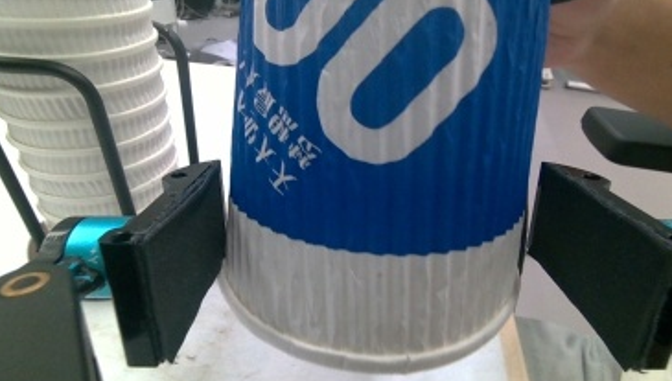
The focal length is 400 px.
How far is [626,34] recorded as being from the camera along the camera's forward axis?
21.1 cm

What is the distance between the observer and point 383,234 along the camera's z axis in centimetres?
7.2

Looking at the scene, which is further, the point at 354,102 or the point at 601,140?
the point at 601,140

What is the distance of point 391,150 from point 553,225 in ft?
0.178

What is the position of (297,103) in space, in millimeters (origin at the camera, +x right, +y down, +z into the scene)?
(-7, -15, 68)

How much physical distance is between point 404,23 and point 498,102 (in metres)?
0.021

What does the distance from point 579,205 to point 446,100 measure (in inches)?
1.74

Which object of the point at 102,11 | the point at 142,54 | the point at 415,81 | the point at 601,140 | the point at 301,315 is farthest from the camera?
the point at 601,140

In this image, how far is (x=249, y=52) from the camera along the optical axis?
0.074 metres

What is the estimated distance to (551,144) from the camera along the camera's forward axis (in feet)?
6.109

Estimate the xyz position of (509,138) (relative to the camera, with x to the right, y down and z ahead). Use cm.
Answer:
(3.1, -0.9, 7.0)

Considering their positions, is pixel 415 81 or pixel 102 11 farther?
pixel 102 11

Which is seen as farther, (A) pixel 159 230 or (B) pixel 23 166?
(B) pixel 23 166

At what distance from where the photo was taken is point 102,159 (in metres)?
0.196

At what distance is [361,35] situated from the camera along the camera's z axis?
0.063m

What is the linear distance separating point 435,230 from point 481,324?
0.123 feet

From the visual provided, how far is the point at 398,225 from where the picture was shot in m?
0.070

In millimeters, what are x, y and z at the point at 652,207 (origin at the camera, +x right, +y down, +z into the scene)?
(1128, 59, 1392)

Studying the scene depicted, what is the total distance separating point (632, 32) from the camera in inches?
8.31

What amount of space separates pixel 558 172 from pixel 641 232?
2.7 centimetres

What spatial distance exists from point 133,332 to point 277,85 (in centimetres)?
4.9

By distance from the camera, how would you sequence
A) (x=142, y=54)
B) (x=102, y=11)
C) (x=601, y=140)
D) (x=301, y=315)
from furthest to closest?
1. (x=601, y=140)
2. (x=142, y=54)
3. (x=102, y=11)
4. (x=301, y=315)

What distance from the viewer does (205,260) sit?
87 mm
